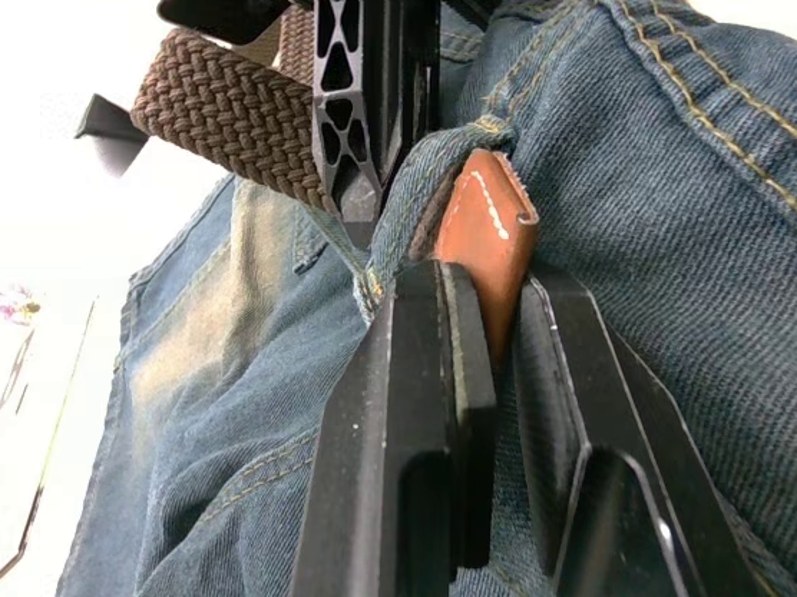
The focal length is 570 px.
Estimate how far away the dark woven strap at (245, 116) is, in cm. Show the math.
Physical span ≈ 3.0 cm
Opposite edges: (224, 164), (267, 69)
Span in pixels = √((267 - 224)² + (164 - 69)²) = 104 px
Depth = focal length · physical span / span in pixels = 570 · 3.0 / 104 = 16.4 cm
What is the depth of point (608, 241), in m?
0.10
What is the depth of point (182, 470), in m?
0.18
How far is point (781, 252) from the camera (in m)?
0.09
